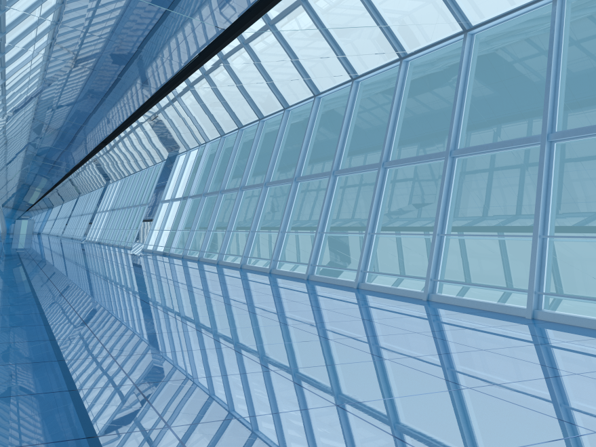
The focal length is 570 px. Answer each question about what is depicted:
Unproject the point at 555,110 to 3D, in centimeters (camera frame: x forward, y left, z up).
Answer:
(803, -361, 153)

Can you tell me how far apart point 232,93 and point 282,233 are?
158 inches

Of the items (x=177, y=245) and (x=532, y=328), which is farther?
(x=177, y=245)

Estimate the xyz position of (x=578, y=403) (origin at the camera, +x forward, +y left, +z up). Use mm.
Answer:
(4051, -1709, -1031)

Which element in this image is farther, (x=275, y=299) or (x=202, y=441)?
(x=275, y=299)

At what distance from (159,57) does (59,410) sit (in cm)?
642

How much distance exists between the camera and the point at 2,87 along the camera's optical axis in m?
13.1

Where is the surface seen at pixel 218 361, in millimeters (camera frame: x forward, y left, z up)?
(5078, 628, -1028)

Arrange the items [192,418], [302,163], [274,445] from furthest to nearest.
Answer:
[302,163] → [192,418] → [274,445]

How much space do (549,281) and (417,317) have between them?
47578 millimetres

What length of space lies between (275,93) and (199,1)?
7106 millimetres

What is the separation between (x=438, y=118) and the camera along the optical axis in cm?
4705

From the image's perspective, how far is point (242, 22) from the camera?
7.43 m

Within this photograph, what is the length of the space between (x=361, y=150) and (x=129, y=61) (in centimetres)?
3296

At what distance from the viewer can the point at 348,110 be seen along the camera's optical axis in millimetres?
13572

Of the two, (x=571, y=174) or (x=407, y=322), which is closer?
(x=407, y=322)

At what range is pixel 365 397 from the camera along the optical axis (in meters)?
4.11

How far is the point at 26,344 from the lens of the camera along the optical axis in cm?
570

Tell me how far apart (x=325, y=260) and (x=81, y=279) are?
25768mm

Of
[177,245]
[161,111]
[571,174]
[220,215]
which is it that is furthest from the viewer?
[571,174]

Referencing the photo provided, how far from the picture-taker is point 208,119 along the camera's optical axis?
54.0ft

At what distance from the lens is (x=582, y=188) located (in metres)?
52.8

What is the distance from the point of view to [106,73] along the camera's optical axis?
10472mm
